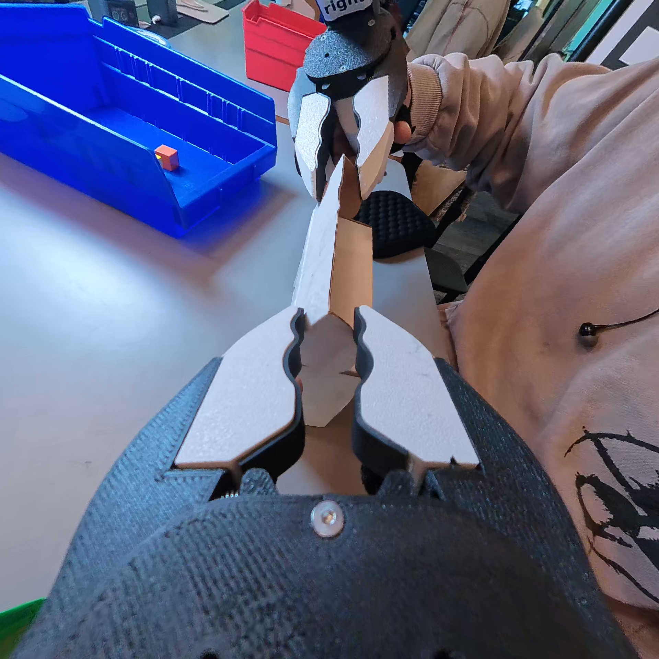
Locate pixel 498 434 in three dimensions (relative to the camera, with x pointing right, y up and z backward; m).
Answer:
(0.043, -0.026, -0.069)

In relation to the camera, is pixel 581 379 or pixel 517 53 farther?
pixel 517 53

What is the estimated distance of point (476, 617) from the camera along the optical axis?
0.040 m

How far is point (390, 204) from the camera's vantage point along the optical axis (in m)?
0.459

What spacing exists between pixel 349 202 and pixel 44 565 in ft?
0.964

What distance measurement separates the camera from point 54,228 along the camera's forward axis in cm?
28.2

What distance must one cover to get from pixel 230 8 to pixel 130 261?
3.991 ft

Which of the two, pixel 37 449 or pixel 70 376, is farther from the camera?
pixel 70 376

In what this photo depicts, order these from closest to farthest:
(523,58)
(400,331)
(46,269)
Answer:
(400,331) → (46,269) → (523,58)

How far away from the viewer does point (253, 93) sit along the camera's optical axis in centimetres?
35.6

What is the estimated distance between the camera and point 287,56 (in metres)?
0.590

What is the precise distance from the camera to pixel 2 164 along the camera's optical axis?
0.309 meters

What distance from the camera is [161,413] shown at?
0.074 metres

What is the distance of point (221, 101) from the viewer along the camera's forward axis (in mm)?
373

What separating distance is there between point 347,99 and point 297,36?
52.2cm

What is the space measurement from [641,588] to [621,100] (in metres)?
0.466

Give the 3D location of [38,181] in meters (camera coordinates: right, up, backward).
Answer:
(-0.327, 0.167, -0.310)
